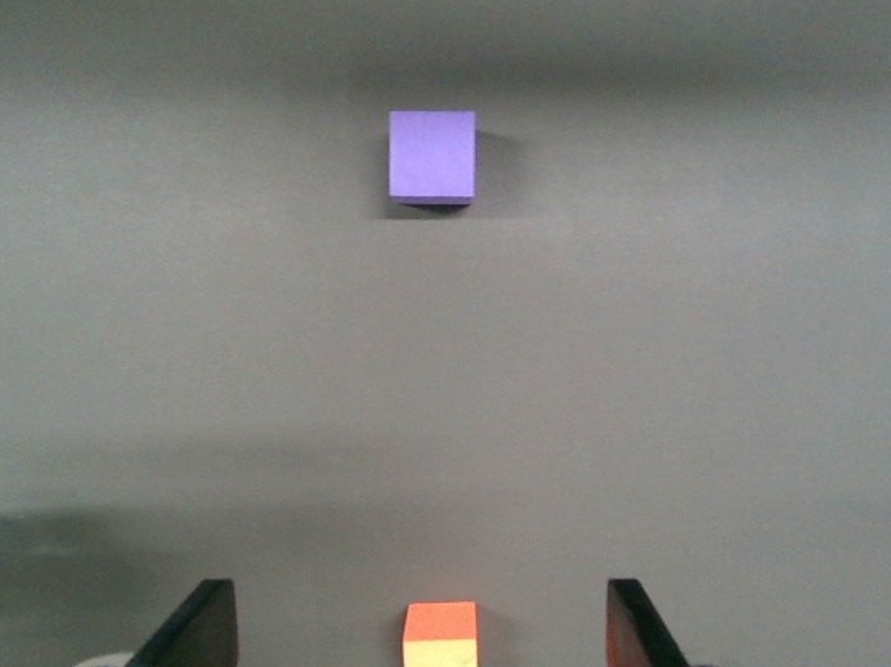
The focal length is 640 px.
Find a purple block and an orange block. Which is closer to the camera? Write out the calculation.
Purple block: at (430, 143), depth ≈ 45.1 cm
Orange block: at (440, 638), depth ≈ 53.0 cm
Depths: 45.1 < 53.0
Closer: purple block
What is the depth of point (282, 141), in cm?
50.5
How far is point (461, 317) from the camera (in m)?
0.527
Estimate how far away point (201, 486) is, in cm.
55.5
